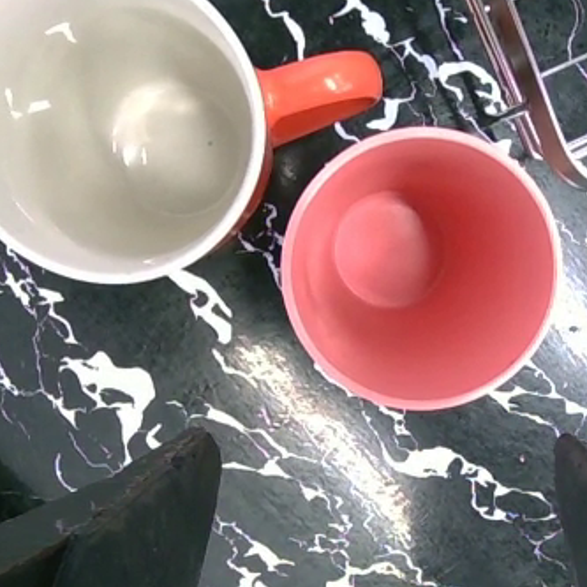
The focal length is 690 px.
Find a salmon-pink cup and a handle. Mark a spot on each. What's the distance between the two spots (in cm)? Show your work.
Salmon-pink cup: at (420, 263), depth ~ 29.1 cm
Handle: at (311, 94), depth ~ 19.3 cm
Gap in the image plane ~ 4.9 cm
Depth gap = 29.1 - 19.3 = 9.8 cm
Total distance = sqrt(gap in the image plane**2 + depth gap**2) = sqrt(4.9**2 + 9.8**2) = 11.0 cm
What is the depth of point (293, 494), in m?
0.31
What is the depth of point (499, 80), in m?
0.28
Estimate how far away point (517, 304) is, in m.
0.21
